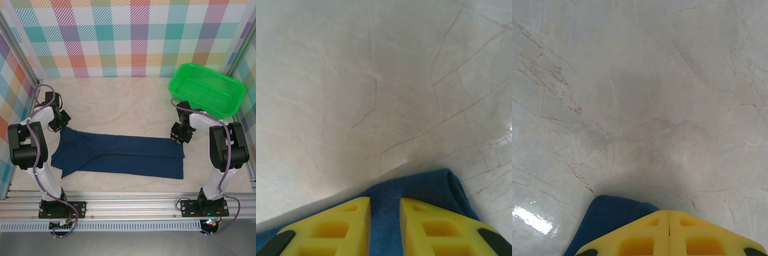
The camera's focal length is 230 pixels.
how far sideways is the t-shirt located at (608,212) from the tool tip
No need to be exact. 3 centimeters left
Along the viewing direction, how far away is the t-shirt located at (608,212)? No need to be exact. 11 centimeters
